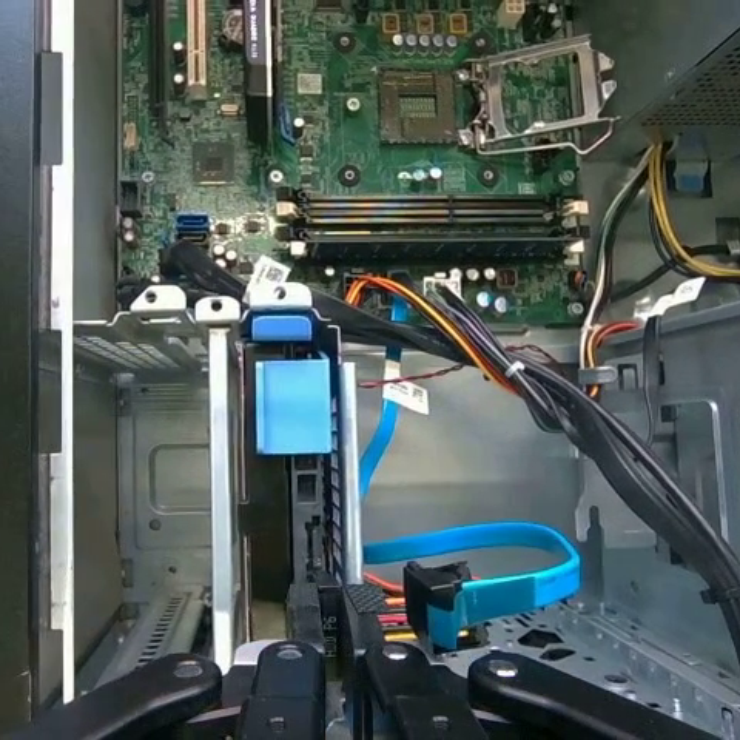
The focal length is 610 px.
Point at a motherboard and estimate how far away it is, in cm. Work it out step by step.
Position in the image: (312, 134)
Opposite edges: (122, 163), (577, 163)
Size in pixels = 577 − 122 = 455 px
Actual size ≈ 24.3 cm
Distance = focal length × actual size / size in pixels = 610 × 24.3 / 455 = 32.6 cm
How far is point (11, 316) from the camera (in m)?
0.153
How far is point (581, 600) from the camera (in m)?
0.326
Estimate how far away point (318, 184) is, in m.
0.322
